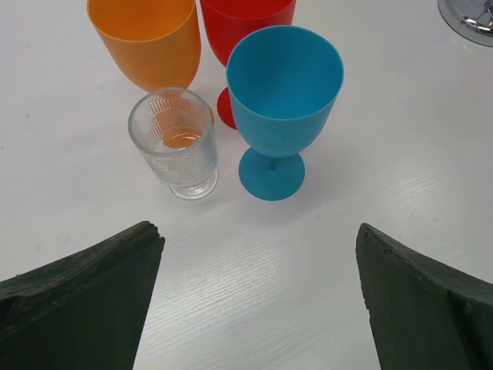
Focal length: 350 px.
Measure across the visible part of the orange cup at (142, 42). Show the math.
Physical size ≈ 7.4 cm
Endpoints: (103, 42), (200, 42)
Size in pixels = 200 − 103 = 97 px
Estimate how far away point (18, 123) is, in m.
0.408
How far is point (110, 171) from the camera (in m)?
0.387
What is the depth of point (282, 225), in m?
0.369
